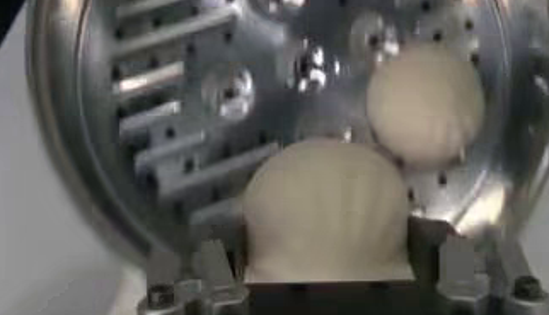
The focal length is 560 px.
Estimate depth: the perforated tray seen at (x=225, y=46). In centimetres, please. around 36.3 cm
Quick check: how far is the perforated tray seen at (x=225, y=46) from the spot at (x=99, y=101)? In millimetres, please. around 85 mm
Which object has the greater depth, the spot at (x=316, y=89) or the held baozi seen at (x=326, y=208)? the spot at (x=316, y=89)
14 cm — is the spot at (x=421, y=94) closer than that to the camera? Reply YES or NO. NO
